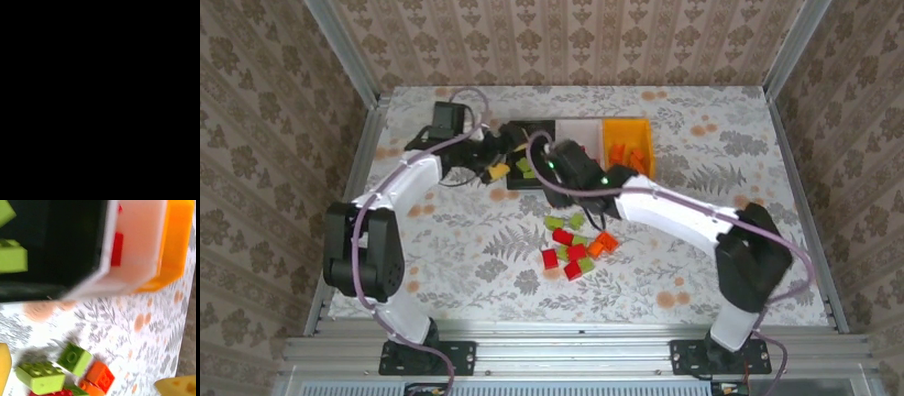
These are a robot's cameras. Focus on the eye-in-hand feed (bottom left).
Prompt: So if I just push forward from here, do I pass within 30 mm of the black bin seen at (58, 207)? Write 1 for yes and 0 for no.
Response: 0

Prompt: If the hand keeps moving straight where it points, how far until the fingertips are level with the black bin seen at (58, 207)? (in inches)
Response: Approx. 6.2 in.

